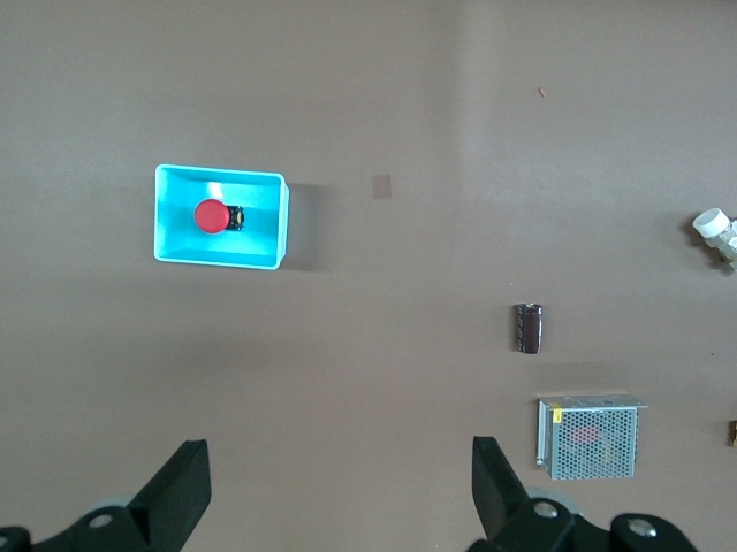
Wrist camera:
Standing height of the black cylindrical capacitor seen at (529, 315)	2.4 cm.
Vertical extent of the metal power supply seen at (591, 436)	3.6 cm.
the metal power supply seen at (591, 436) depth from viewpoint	58.2 cm.
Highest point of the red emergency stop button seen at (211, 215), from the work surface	7.7 cm.
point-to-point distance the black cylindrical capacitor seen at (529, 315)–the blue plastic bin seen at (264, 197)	37.3 cm.
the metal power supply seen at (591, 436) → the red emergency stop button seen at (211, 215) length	55.1 cm.
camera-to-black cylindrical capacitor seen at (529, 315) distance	57.2 cm.
